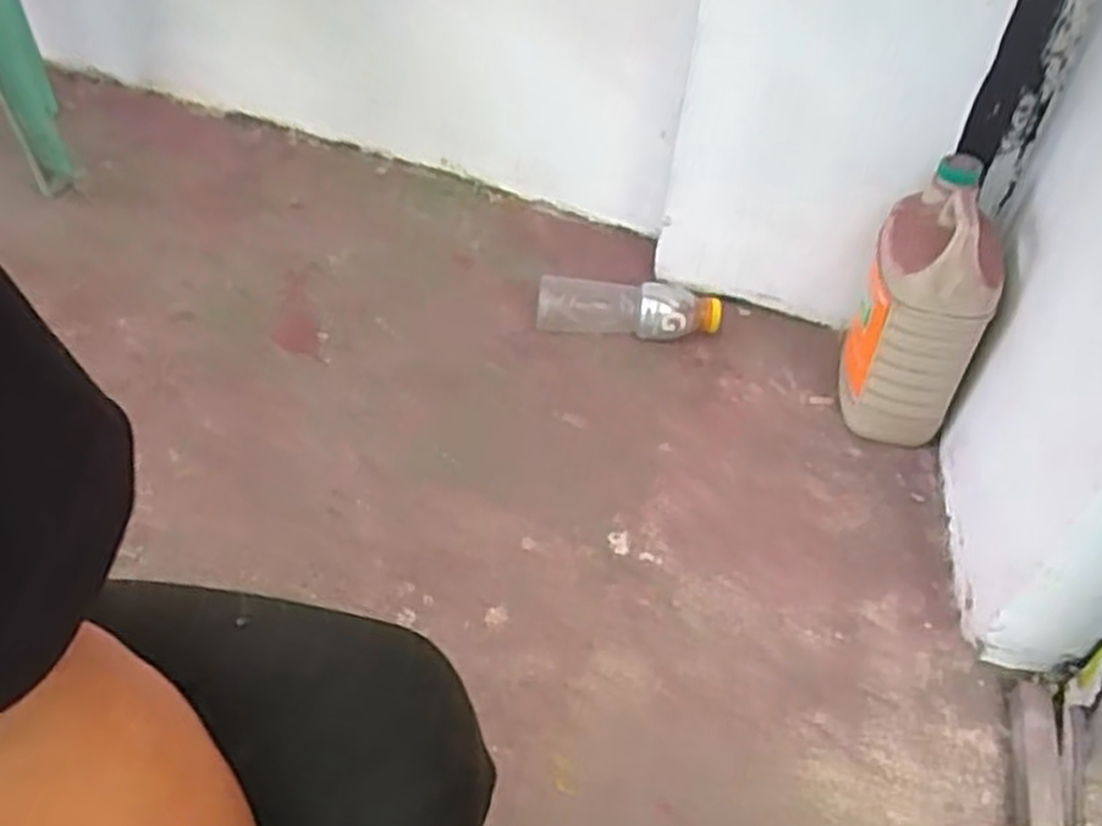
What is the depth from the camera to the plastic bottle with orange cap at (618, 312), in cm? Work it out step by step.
Opposite edges: (537, 302), (721, 316)
Real span across the line of sight ≈ 21.7 cm
Span in the image = sqrt((721 - 537)^2 + (316 - 302)^2) = 185 px
Focal length ≈ 890 px
Depth = focal length * real span / span in the image = 890 * 21.7 / 185 = 104.4 cm
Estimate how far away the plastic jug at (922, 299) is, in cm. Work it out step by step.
Opposite edges: (974, 157), (878, 442)
Real span across the line of sight ≈ 30.8 cm
Span in the image = sqrt((974 - 878)^2 + (442 - 157)^2) = 301 px
Depth = focal length * real span / span in the image = 890 * 30.8 / 301 = 91.1 cm
